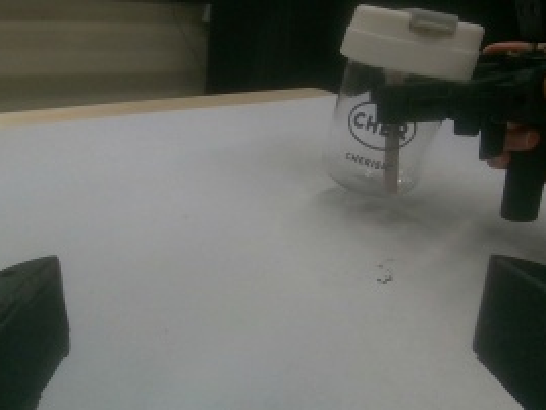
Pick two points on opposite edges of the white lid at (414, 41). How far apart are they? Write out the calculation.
Physical size ≈ 7.6 cm
Opposite edges: (348, 31), (476, 52)
Size in pixels = √((476 - 348)² + (52 - 31)²) = 130 px
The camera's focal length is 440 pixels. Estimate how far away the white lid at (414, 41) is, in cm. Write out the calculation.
Depth = focal length × physical size / size in pixels = 440 × 7.6 / 130 = 25.7 cm
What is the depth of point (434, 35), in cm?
25.1
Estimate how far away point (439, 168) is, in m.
0.442
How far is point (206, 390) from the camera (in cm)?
18.2
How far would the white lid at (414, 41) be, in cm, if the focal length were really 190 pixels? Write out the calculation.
Depth = focal length × physical size / size in pixels = 190 × 7.6 / 130 = 11.1 cm
